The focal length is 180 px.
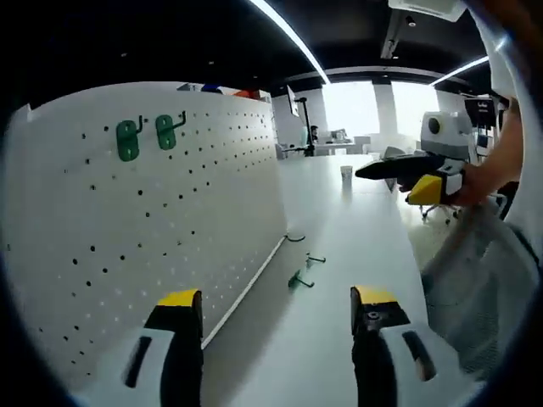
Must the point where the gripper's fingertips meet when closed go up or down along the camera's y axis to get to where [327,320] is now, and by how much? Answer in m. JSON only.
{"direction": "down", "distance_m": 0.136}

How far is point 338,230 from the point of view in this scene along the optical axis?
495 mm

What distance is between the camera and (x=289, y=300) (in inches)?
11.92

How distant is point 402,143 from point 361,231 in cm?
533.0

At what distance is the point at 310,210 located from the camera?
0.65 metres

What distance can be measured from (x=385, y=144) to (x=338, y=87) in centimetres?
213.8

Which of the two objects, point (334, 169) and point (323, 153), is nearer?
point (334, 169)

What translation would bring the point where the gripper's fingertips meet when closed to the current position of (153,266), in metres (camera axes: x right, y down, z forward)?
(-0.137, 0.018, 0.039)

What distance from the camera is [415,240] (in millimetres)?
1435

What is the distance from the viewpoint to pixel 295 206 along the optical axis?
2.337ft

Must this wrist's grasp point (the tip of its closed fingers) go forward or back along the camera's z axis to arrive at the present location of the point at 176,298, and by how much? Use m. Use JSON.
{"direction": "back", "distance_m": 0.043}

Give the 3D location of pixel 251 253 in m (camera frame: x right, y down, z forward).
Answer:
(-0.047, 0.095, 0.358)

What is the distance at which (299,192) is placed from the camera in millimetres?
858

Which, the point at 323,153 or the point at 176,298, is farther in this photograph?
the point at 323,153

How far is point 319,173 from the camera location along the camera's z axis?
45.20 inches

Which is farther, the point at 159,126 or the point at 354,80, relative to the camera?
the point at 354,80

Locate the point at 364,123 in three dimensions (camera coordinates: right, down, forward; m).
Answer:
(2.544, -2.381, 4.234)

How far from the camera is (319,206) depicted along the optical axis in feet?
2.21

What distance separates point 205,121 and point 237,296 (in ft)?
1.02

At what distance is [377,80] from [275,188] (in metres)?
5.63

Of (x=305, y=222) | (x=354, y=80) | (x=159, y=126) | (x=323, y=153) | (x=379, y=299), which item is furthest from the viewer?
(x=354, y=80)

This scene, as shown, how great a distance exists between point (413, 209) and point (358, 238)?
2.29 m

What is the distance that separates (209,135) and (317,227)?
0.41 m

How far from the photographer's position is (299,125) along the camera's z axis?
468.8 cm

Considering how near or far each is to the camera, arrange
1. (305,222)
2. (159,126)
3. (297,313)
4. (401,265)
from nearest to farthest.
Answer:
(159,126) < (297,313) < (401,265) < (305,222)

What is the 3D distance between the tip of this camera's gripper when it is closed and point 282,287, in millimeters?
242

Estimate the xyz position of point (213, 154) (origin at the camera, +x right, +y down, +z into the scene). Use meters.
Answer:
(-0.092, -0.079, 0.250)
